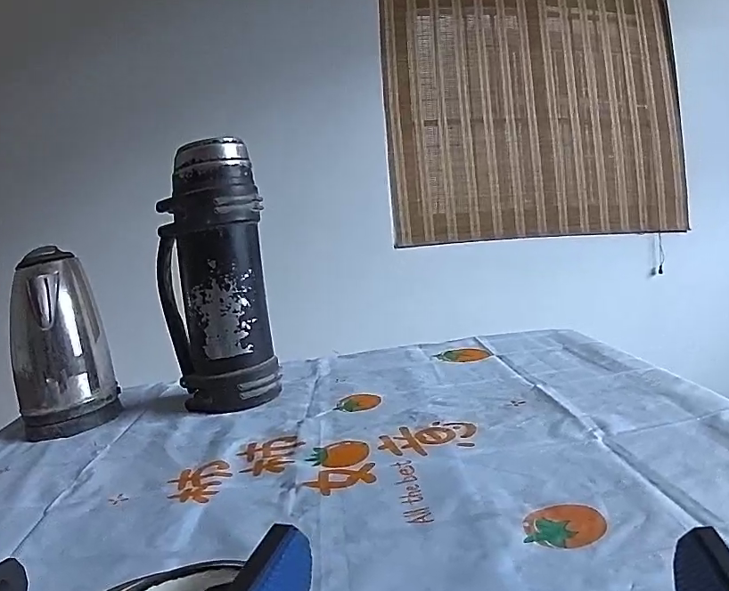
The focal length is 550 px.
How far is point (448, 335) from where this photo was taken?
1.983m

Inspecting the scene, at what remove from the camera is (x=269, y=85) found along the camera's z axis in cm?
190.0

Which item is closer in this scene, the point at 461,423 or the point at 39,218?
the point at 461,423

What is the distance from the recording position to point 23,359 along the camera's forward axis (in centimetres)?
65.2

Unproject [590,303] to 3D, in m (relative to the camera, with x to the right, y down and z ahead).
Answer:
(0.855, 0.016, 1.968)

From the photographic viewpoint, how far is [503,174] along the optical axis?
6.442 feet

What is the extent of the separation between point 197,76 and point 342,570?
1991mm

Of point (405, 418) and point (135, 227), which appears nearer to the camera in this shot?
point (405, 418)

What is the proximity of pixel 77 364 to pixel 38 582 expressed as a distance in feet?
1.379

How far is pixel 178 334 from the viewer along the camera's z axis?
691 millimetres

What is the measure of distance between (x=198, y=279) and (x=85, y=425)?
0.256 metres

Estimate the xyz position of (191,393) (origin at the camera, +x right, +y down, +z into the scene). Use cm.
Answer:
(-23.4, 12.1, 69.7)

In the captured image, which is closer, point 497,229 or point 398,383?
point 398,383

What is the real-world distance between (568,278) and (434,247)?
1.704ft

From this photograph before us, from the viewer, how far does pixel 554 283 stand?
1965mm

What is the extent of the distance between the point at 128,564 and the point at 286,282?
166.4 cm

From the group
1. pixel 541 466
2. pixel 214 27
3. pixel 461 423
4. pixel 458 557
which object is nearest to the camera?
pixel 458 557

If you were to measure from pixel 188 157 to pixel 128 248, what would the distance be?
4.873 ft

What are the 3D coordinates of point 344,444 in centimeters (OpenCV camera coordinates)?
(-2.1, 13.7, 49.6)

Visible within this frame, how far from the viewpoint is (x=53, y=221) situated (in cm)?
194.9

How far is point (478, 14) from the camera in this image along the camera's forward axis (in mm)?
1905

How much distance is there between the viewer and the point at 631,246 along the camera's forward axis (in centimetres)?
194.9

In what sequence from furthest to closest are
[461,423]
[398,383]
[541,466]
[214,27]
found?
[214,27] → [398,383] → [461,423] → [541,466]
